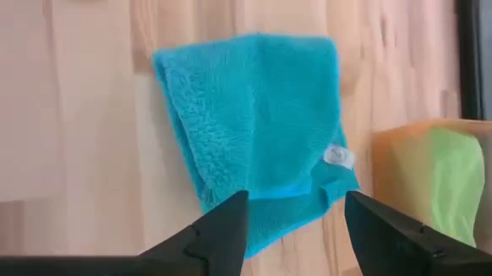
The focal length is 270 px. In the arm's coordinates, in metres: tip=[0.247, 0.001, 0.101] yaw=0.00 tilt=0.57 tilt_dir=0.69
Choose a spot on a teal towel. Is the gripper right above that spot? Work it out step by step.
Teal towel: at (253, 127)
Spot straight below the gripper: (226, 178)
Gap right in the image ≈ 0.023 m
Gap up in the image ≈ 0.039 m
Image right, in the arm's axes = (cos(yaw), sin(yaw)) = (cos(0.00), sin(0.00)) = (1.000, 0.000)
Image up, in the arm's axes = (-sin(yaw), cos(yaw)) = (0.000, 1.000)
Move = gap right × image right + gap up × image up = 0.023 × (1.000, 0.000) + 0.039 × (0.000, 1.000) = (0.023, 0.039) m
Goal = tip + move = (0.247, 0.001) + (0.023, 0.039) = (0.270, 0.040) m
Length of the move = √(0.023² + 0.039²) = 0.045 m
Lined up (within 0.02 m)? 0.045 ≥ 0.02, so no
